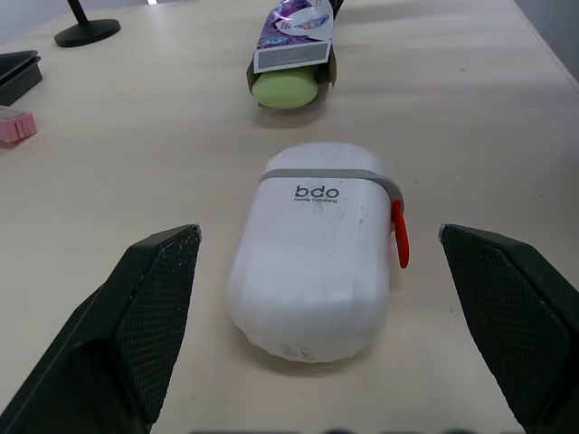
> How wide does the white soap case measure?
0.061 metres
